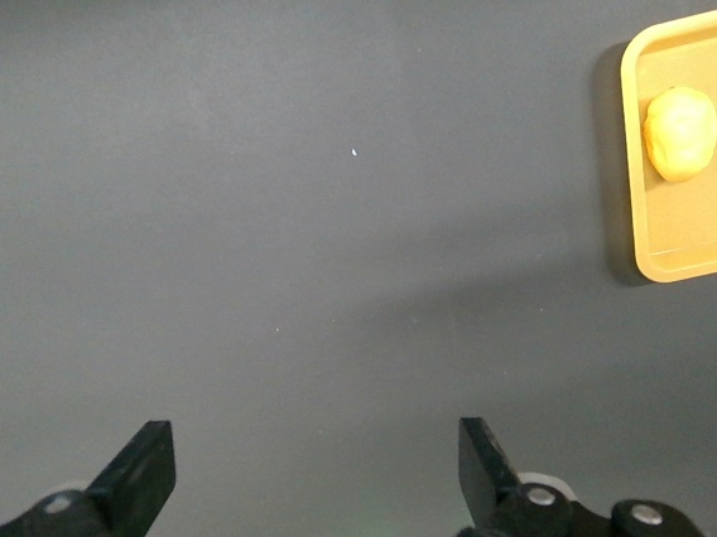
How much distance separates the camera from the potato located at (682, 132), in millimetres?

475 millimetres

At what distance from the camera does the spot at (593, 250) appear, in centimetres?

55.4 centimetres

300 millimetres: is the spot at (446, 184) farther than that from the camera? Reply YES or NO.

YES

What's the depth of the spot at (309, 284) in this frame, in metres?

0.558 metres

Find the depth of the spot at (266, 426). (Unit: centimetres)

60.6 centimetres

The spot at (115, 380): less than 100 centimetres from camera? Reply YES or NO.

YES

